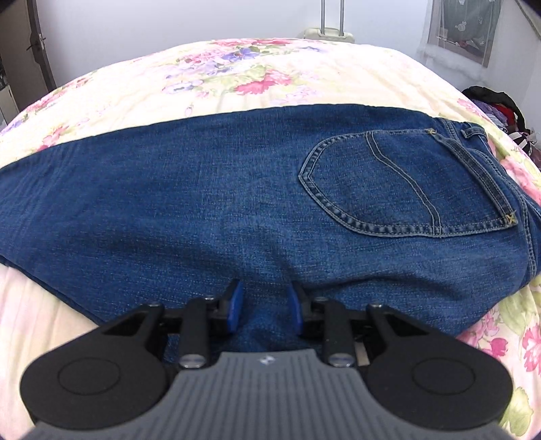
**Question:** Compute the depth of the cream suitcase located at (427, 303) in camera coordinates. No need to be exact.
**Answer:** I'd need a view that shows the cream suitcase, and this one doesn't.

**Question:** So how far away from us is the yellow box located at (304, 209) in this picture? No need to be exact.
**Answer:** I'd need a view that shows the yellow box, and this one doesn't.

